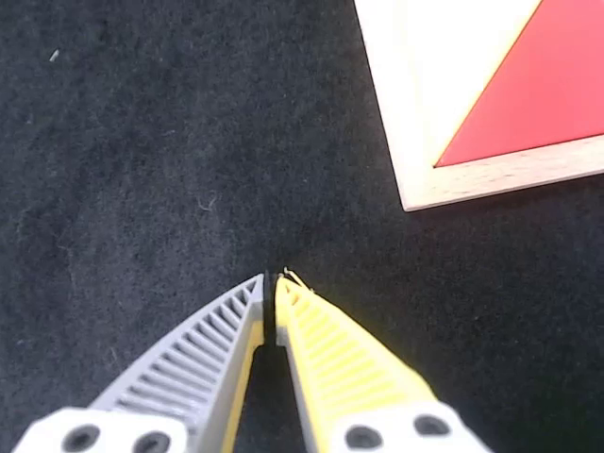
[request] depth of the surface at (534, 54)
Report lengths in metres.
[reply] 0.131m
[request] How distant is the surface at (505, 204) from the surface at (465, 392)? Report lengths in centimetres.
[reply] 5.7cm
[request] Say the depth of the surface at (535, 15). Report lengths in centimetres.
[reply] 13.2cm
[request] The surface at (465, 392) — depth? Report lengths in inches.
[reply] 5.0in
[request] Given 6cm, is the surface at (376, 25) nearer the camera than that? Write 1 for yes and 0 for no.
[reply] 0
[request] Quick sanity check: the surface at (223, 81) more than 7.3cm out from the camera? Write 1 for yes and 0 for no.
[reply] 1
